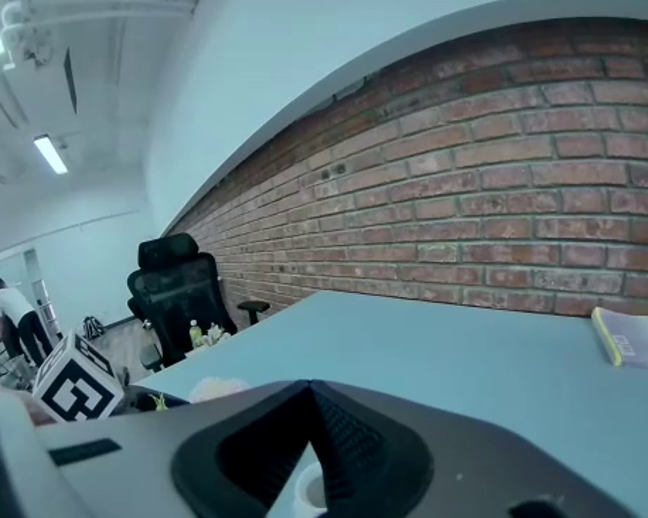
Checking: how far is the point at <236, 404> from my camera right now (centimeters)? The camera is 6.6 centimeters from the point at <236, 404>.
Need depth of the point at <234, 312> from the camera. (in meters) That's 1.742 meters.
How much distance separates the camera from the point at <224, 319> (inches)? Its depth is about 47.6 inches.
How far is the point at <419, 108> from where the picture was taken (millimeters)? It's about 481 millimeters away.
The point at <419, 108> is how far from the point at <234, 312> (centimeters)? About 184.4 centimeters.
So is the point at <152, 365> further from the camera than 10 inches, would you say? yep
